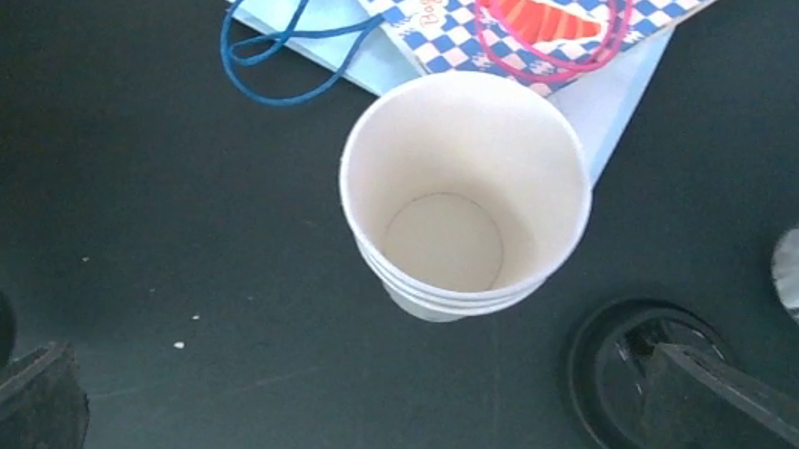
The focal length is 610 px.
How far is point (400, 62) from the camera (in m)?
0.39
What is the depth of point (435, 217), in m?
0.32
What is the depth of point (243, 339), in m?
0.34
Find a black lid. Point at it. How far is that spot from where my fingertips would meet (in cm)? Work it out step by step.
Where the fingertips would meet: pixel (364, 380), depth ≈ 9.6 cm
Black lid: pixel (609, 377), depth ≈ 29.4 cm
Forward = object depth - fingertip depth = 29.4 - 9.6 = 19.8 cm
Right of the fingertips ≈ 12.6 cm
Down from the fingertips ≈ 6.8 cm
Distance = √(forward² + right² + down²) = √(19.8² + 12.6² + 6.8²) = 24.4 cm
